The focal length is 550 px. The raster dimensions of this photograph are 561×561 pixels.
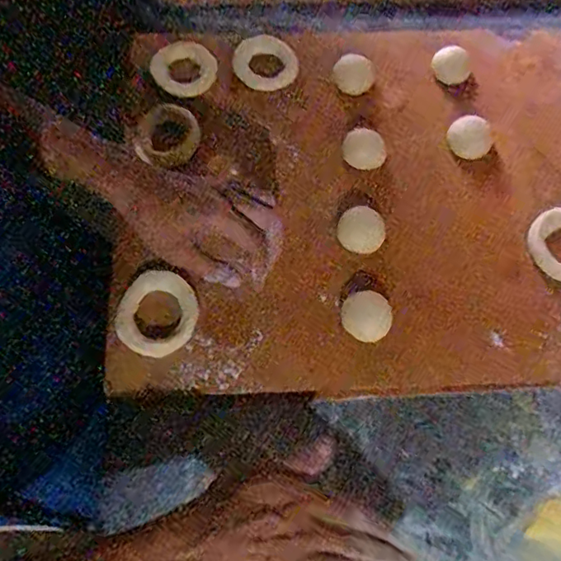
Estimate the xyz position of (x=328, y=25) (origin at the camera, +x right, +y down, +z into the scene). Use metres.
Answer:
(0.061, -0.322, 0.692)

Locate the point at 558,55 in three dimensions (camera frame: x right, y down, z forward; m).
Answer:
(0.343, -0.277, 0.673)

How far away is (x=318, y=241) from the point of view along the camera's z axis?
566 millimetres

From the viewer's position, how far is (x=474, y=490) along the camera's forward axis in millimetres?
488

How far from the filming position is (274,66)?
2.142ft

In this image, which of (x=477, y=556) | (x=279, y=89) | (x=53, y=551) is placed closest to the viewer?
(x=53, y=551)

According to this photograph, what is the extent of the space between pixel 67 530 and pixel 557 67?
72.7 centimetres

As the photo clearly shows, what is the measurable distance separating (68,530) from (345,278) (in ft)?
1.082

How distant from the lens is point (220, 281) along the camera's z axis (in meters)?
0.538

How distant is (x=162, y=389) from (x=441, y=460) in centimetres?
26.3

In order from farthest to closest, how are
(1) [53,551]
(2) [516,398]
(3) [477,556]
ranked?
(2) [516,398], (3) [477,556], (1) [53,551]

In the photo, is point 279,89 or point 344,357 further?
point 279,89

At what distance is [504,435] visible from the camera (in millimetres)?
509

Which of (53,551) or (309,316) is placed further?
(309,316)

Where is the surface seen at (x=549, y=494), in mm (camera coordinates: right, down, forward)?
(241, 192, 491)

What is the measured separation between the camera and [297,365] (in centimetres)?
52.0

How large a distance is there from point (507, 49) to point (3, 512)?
2.429 feet

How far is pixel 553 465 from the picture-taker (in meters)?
0.502

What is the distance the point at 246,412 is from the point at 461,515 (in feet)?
0.689

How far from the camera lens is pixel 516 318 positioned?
53.9cm

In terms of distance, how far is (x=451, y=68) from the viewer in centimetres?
65.6

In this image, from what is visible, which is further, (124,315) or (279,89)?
(279,89)
